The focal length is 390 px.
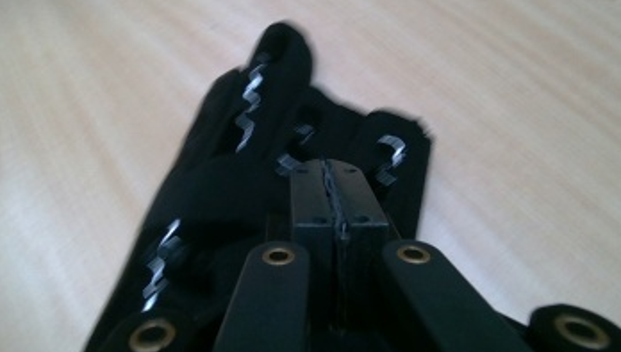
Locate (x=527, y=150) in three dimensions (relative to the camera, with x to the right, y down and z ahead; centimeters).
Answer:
(9.2, -1.1, 17.0)

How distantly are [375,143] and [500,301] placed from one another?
0.234 feet

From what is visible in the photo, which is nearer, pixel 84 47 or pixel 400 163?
pixel 400 163

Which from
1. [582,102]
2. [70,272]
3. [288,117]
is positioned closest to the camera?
[70,272]

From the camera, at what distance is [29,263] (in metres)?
0.133

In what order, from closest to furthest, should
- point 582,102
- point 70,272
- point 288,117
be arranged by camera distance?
point 70,272 → point 288,117 → point 582,102

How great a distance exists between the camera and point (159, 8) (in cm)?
19.2

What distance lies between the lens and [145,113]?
16.4 cm

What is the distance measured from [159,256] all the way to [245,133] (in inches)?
2.42

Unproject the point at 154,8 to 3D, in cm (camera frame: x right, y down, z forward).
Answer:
(-8.0, -8.6, 19.2)

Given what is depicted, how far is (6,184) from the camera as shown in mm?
145

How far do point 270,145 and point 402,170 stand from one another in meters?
0.052

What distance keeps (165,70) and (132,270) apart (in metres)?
0.099

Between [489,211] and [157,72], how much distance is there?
0.154 m

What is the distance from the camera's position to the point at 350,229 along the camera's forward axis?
0.252ft

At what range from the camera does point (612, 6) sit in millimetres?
215

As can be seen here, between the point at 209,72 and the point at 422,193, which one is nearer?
the point at 422,193

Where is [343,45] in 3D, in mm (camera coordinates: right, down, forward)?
(16, -64, 189)

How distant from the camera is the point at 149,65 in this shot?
0.175m

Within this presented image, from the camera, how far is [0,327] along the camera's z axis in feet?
0.407

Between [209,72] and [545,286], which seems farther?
[209,72]

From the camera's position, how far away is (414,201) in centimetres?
13.8

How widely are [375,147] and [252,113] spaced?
5.2 centimetres
